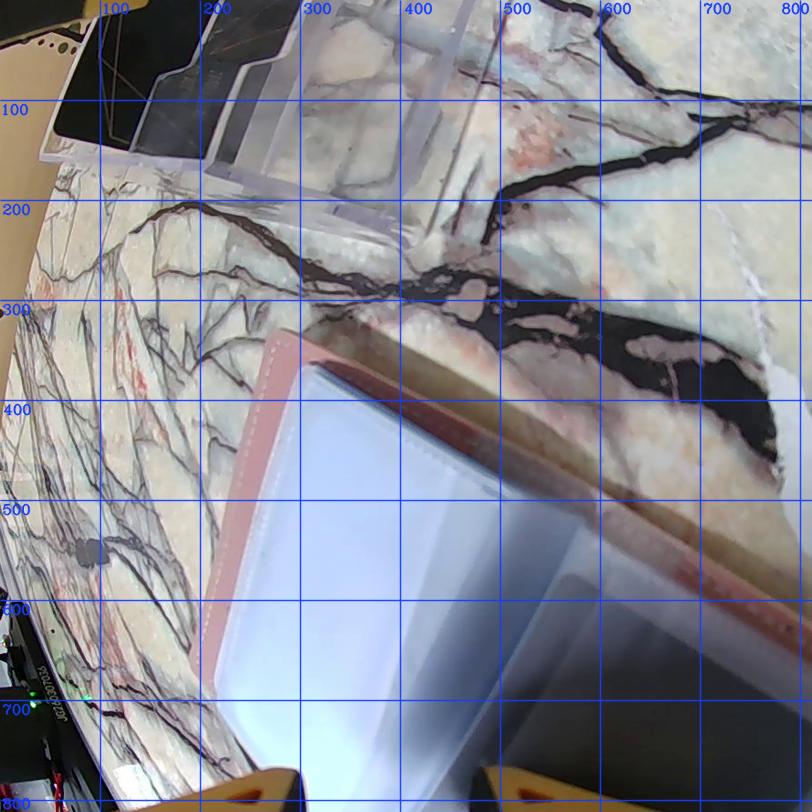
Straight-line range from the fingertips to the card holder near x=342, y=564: 3.9 centimeters.
